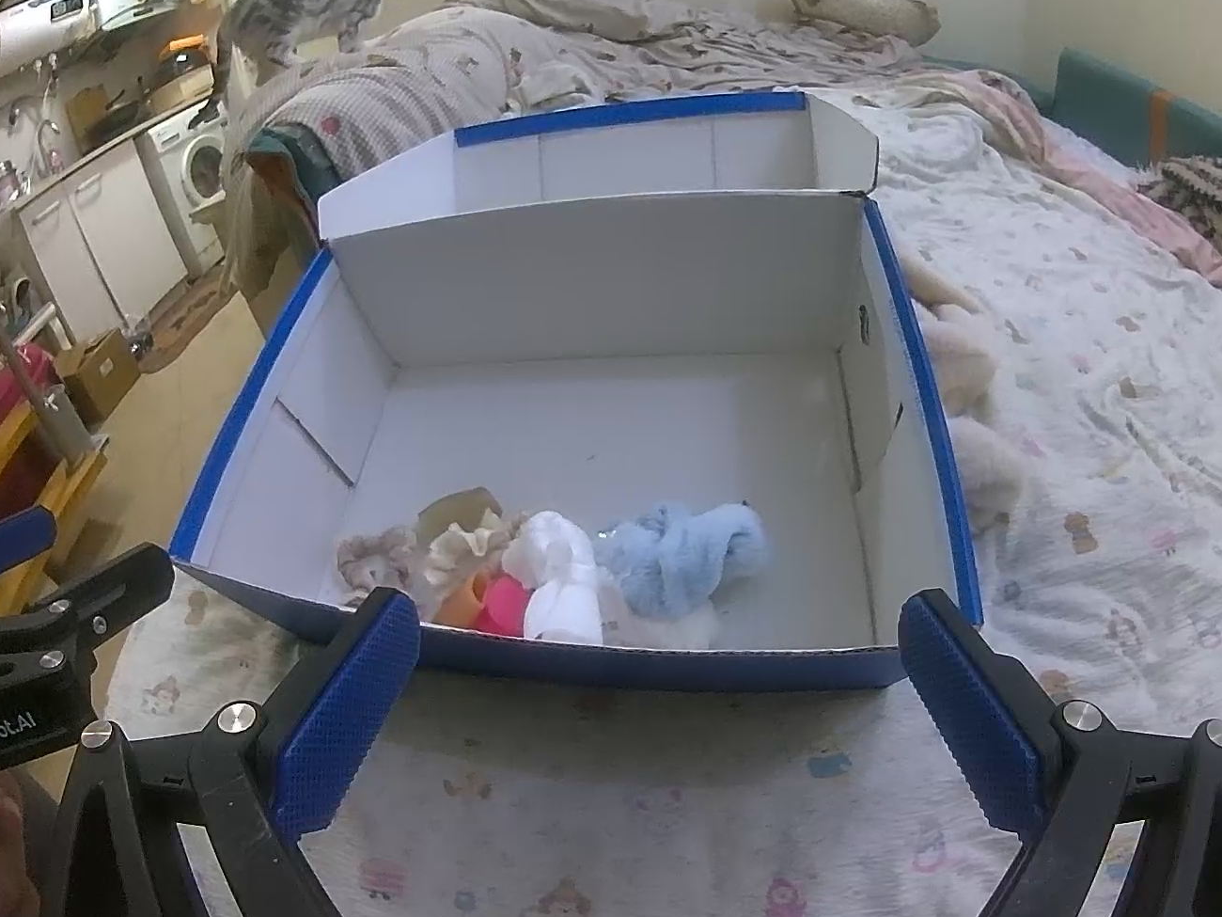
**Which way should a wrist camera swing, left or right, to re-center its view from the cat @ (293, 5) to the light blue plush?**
Right.

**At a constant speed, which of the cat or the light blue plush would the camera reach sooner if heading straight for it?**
The light blue plush.

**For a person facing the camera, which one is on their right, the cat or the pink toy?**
The cat.

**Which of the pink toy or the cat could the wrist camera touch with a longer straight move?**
The cat.

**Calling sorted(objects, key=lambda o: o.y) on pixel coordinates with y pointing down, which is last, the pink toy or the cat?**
The pink toy.

